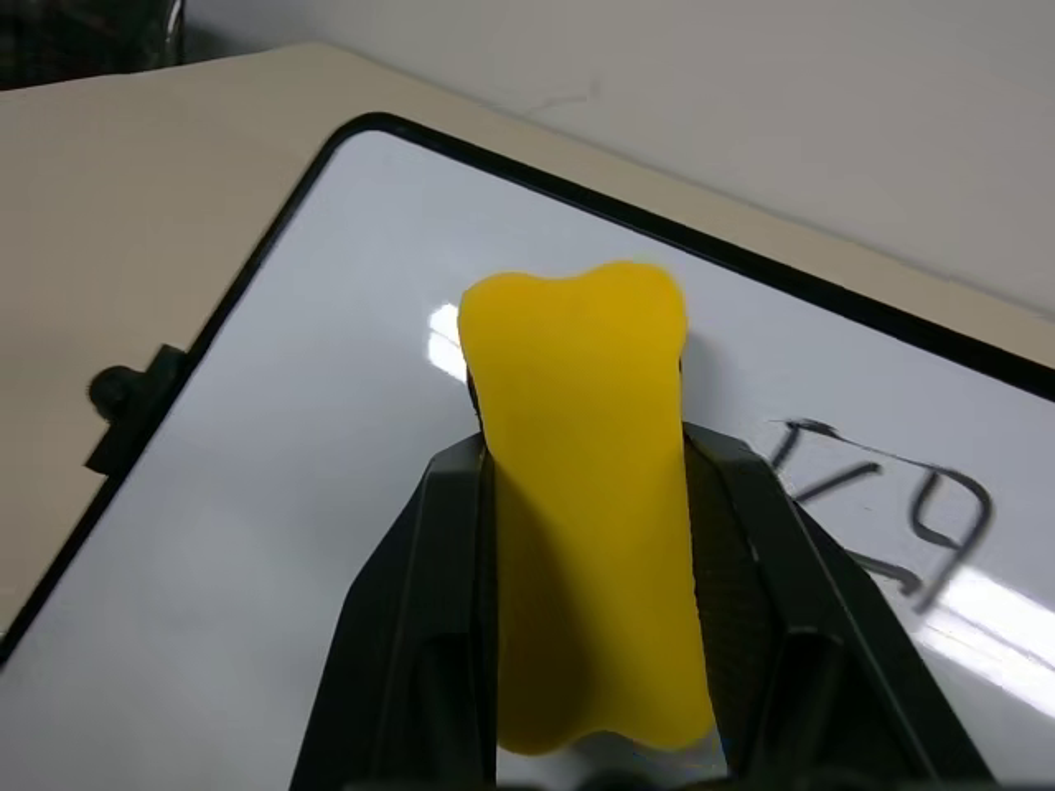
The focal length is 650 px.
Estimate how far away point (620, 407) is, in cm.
9.3
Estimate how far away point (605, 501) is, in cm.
9.0
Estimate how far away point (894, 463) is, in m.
0.106
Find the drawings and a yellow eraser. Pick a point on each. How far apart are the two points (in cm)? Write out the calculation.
Drawings: pixel (919, 510), depth ≈ 10.4 cm
Yellow eraser: pixel (579, 365), depth ≈ 9.5 cm
Gap across the image ≈ 6.0 cm
Depth gap = 10.4 − 9.5 = 0.9 cm
Straight-line distance = √(gap across the image² + depth gap²) = √(6.0² + 0.9²) = 6.1 cm
